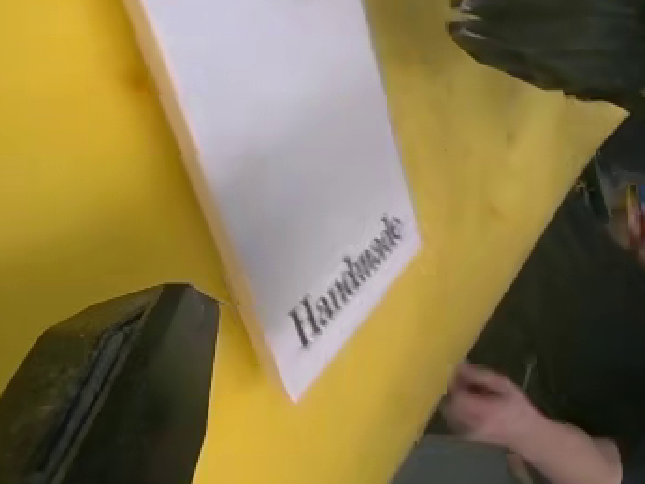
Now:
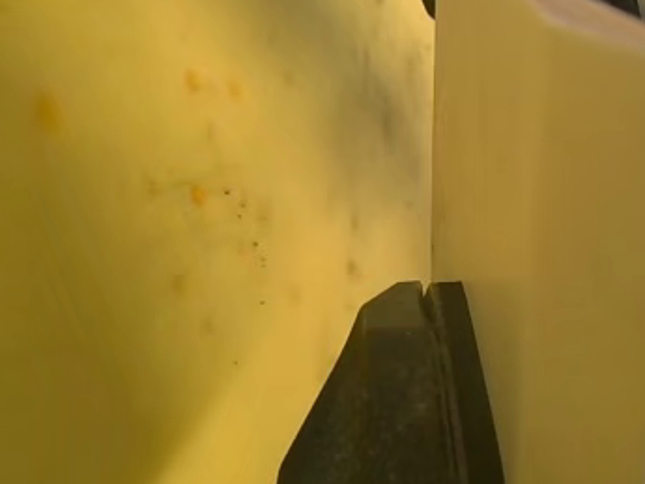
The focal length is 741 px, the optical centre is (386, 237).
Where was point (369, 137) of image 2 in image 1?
hidden
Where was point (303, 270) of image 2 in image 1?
[471, 132]
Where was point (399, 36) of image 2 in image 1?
out of view
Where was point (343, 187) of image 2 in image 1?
hidden
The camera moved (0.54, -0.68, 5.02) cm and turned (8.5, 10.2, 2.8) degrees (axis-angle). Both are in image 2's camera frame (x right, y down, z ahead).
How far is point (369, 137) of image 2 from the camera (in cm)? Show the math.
Match in image 1: hidden, so can't triangulate
Estimated depth ≈ 26.4 cm
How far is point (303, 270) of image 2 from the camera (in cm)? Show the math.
Match in image 1: (471, 132)
Lens distortion: small
With the camera's turn undone = (471, 132) rotated by (-8.5, -10.2, -2.8) degrees = (336, 242)
Disparity in x = 336 − 303 = 33 px
Pixels from centre = 336 − 386 = -50 px
Depth = (focal length × move right − pixels from centre × move ahead) / disparity = (741 × 0.54 − (-50) × 5.02) / 33 = (400.14 − (-251)) / 33 = 651.14 / 33 = 19.7 cm
